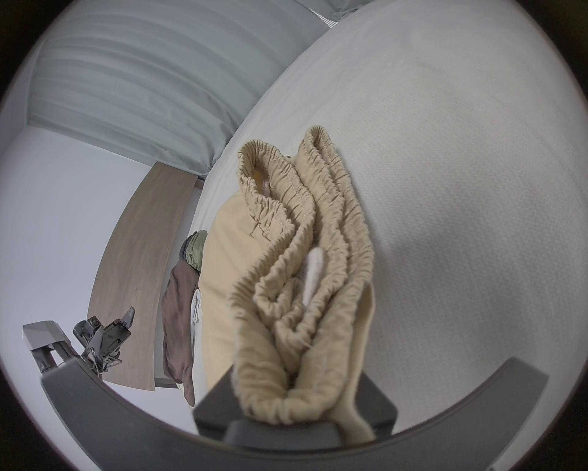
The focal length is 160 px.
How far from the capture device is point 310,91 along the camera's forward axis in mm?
212

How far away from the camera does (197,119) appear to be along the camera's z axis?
0.840m

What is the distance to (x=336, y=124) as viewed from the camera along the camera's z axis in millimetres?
131

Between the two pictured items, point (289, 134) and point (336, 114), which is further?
point (289, 134)

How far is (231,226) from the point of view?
6.53 inches

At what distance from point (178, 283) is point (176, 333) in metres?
0.147

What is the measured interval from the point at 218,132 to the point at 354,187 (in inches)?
48.71

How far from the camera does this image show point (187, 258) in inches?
16.67

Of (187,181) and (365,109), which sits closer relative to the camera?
(365,109)

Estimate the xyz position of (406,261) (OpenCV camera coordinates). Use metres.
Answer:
(0.055, 0.012, 0.066)

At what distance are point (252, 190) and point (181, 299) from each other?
16.33 inches

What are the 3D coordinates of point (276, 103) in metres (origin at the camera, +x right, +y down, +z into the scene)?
(-0.047, -0.368, 0.362)

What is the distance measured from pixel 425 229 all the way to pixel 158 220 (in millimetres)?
1226

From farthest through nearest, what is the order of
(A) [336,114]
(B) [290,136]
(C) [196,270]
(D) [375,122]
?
(C) [196,270] → (B) [290,136] → (A) [336,114] → (D) [375,122]

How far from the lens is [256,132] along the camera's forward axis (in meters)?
0.385

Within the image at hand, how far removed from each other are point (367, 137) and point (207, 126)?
4.088 ft

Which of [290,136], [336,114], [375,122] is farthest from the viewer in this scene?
[290,136]

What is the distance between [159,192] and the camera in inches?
35.95

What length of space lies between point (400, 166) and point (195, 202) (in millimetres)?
1320

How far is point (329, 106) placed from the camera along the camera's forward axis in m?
0.150

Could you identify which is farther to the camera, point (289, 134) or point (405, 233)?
point (289, 134)

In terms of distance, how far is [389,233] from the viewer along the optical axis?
0.250 ft

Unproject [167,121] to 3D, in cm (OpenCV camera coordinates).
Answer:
(-89.2, -81.0, 78.0)
